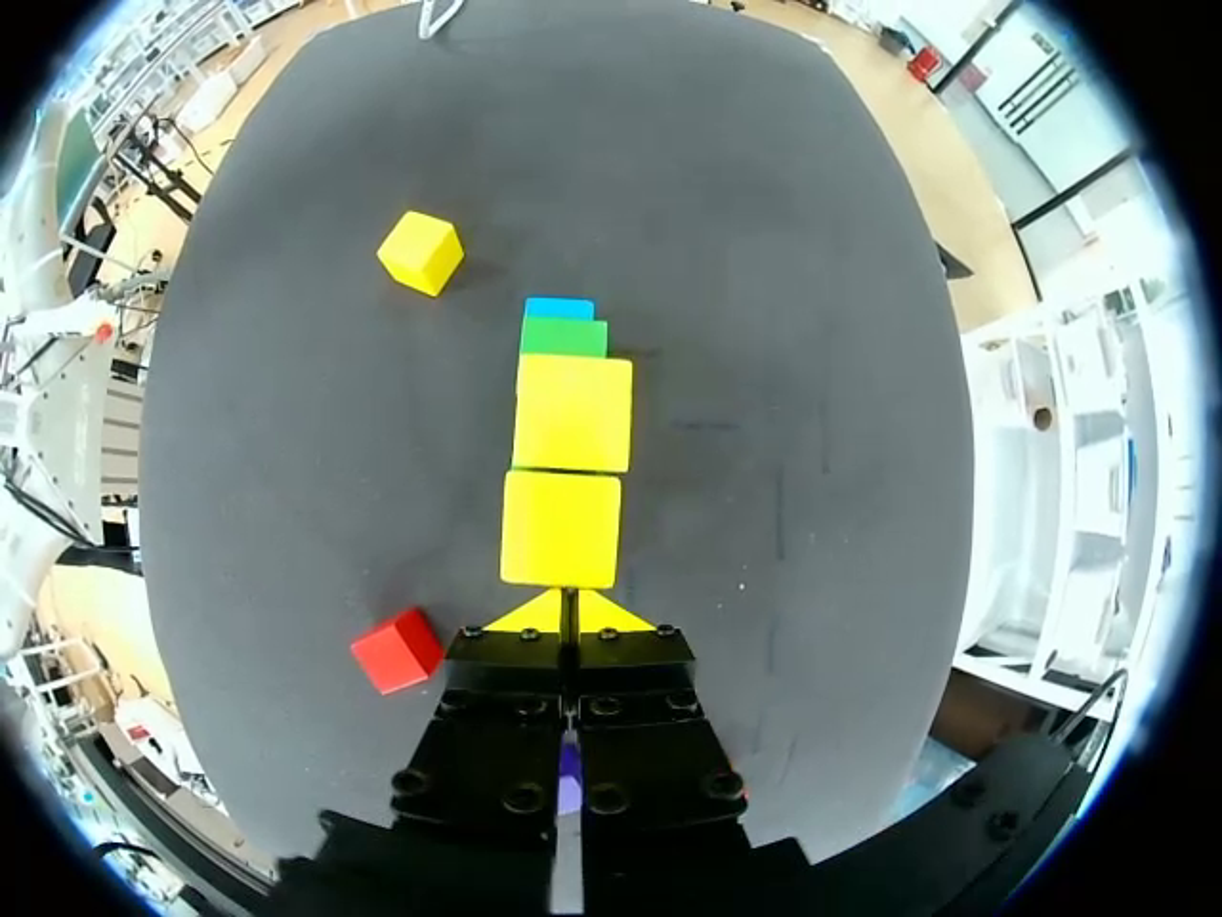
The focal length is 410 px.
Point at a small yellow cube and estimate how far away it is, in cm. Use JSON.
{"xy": [575, 400], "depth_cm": 10.2}
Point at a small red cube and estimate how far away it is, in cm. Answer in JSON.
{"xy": [396, 654], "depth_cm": 14.9}
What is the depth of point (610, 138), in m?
0.211
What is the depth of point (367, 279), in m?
0.193
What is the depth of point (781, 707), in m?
0.183
